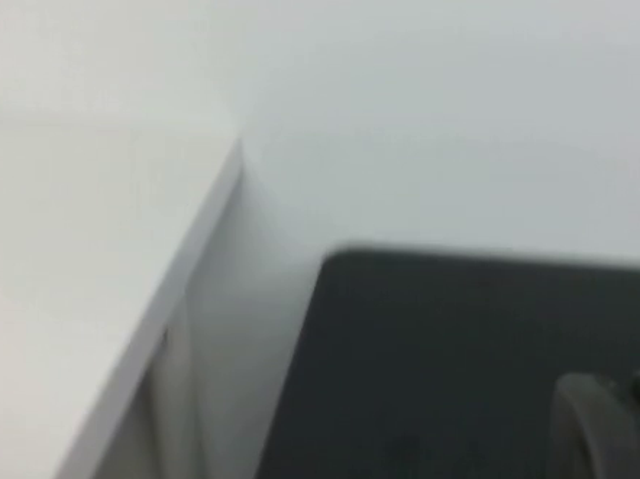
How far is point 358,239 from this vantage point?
68.7 centimetres

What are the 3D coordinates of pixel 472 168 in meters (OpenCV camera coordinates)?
(0.112, -0.052, 0.650)

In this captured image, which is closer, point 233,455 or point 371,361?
point 371,361

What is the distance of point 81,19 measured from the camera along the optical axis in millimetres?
636

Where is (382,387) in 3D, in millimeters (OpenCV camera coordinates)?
(39, 93, 558)

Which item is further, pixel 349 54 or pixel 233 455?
pixel 233 455

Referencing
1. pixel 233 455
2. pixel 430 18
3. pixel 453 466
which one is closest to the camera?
pixel 453 466

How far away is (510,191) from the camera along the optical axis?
65.6cm

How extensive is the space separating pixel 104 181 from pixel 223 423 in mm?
249

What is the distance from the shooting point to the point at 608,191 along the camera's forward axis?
650mm

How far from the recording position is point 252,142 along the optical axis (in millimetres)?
659

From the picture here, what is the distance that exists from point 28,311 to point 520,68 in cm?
36.5

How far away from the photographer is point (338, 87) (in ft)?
2.070

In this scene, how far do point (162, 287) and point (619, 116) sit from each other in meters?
0.336

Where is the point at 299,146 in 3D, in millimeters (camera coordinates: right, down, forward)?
(-16, -69, 656)

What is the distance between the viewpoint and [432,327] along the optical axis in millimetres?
616

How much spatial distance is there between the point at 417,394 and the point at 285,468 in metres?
0.102

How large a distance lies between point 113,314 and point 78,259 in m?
0.068

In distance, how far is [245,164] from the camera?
26.29 inches

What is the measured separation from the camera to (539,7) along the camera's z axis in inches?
23.44

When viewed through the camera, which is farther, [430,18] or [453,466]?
[430,18]

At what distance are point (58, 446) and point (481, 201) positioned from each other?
14.09 inches

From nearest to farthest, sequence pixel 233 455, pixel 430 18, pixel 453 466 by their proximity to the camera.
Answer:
pixel 453 466, pixel 430 18, pixel 233 455
